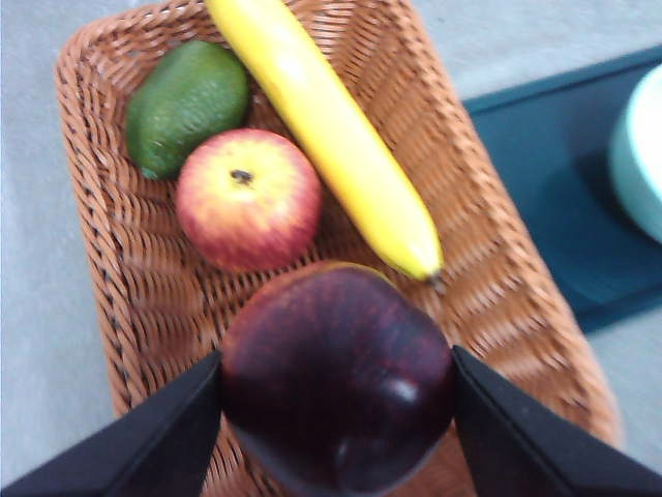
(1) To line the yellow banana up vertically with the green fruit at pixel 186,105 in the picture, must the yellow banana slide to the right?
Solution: no
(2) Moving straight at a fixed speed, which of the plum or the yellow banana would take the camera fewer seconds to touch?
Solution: the plum
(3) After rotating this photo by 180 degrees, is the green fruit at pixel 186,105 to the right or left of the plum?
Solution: right
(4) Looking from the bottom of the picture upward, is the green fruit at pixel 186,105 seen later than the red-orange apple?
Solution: yes
